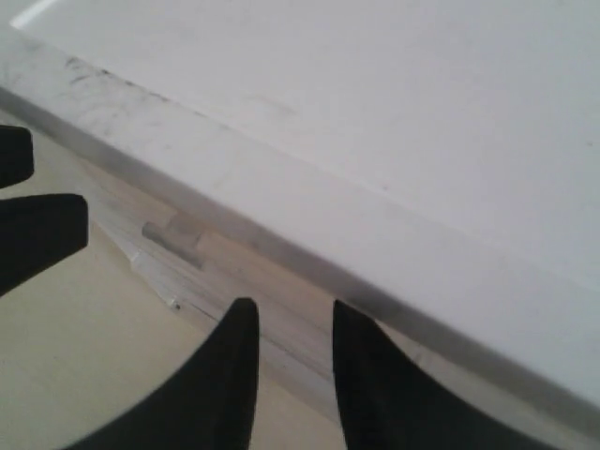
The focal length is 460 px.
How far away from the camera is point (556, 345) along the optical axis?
0.08 meters

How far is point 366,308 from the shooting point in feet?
0.32

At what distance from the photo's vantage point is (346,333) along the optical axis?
9.7cm

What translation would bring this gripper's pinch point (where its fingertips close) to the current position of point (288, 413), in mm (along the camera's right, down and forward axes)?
(-6, 98, 172)

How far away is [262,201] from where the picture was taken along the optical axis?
0.10 metres

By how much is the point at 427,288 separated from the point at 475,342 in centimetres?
1.3

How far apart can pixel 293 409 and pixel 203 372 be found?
234 mm

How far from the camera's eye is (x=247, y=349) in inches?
3.76

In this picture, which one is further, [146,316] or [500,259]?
[146,316]

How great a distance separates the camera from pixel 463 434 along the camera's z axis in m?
0.06

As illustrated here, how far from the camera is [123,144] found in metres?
0.11

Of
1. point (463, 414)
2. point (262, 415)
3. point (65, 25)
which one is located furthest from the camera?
point (262, 415)

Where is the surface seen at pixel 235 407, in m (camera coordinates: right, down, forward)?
(-0.011, 0.035, 0.082)

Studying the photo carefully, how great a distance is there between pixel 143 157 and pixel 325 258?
1.98 inches

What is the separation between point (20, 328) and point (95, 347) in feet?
0.21

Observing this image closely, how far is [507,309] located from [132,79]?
0.355ft

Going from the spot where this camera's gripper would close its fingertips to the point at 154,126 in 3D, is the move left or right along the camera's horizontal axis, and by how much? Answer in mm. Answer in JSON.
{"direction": "left", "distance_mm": 35}

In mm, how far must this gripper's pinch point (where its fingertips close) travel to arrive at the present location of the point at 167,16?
101

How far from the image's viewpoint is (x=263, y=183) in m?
0.10

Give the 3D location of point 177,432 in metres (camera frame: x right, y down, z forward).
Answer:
(-0.016, 0.030, 0.063)

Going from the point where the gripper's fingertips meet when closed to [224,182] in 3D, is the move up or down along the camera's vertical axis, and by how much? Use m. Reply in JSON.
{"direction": "up", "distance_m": 0.037}

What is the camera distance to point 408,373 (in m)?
0.08

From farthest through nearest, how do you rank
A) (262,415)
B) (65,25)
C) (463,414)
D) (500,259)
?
(262,415), (65,25), (500,259), (463,414)

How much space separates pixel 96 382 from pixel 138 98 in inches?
10.32

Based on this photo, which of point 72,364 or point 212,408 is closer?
point 212,408

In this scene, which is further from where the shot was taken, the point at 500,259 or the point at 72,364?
the point at 72,364

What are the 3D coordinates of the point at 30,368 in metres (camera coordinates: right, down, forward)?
(-0.188, 0.113, 0.326)
